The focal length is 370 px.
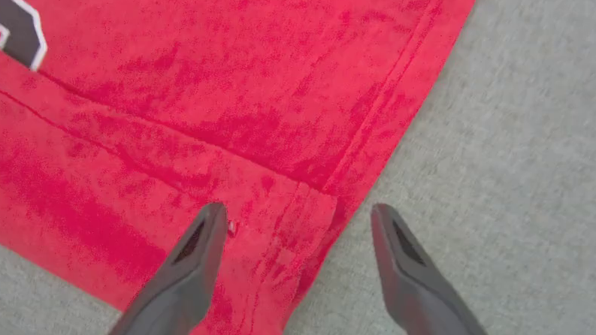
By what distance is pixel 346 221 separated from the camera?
15.2 centimetres

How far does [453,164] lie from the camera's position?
155 mm

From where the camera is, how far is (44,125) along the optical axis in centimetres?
15.5

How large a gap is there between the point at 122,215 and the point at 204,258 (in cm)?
8.5

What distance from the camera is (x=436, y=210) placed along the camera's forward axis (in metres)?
0.154

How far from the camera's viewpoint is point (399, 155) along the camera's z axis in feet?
0.510

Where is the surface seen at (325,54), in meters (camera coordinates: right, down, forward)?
(0.011, -0.048, 0.156)

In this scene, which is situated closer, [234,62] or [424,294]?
[424,294]

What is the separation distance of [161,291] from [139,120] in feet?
0.324

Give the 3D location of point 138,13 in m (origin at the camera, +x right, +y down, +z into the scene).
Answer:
(-0.068, -0.066, 0.157)

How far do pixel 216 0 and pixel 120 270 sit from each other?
0.121 metres

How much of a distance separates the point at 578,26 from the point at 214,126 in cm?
16.8

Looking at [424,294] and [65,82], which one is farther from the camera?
[65,82]

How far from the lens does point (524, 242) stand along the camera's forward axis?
0.152 meters

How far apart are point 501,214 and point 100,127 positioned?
171mm

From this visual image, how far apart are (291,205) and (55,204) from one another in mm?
100

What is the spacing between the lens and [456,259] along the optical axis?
6.01 inches

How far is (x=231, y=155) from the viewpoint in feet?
0.500

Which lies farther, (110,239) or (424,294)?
(110,239)

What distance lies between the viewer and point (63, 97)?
6.10 inches

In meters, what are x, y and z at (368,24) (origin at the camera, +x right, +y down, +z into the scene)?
(0.030, -0.061, 0.158)
